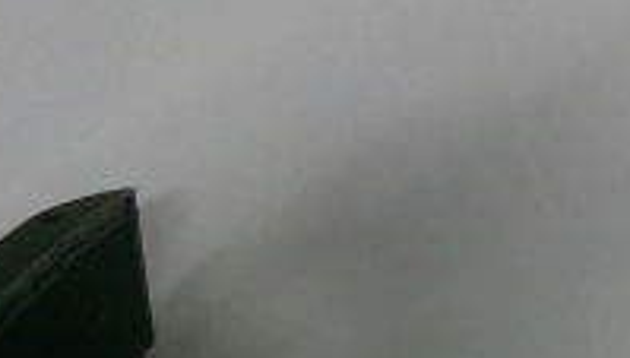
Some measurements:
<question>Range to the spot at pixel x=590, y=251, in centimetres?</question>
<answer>The spot at pixel x=590, y=251 sits about 10.4 cm away.</answer>
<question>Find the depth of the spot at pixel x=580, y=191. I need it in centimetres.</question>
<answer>I'd say 10.8 cm.</answer>
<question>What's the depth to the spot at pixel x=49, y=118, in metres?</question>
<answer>0.128 m.</answer>
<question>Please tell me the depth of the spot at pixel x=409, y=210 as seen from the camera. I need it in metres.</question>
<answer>It's 0.112 m away.</answer>
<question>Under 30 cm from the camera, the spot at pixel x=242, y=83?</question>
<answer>Yes.</answer>
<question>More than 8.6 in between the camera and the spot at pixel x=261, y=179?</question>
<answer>No.</answer>
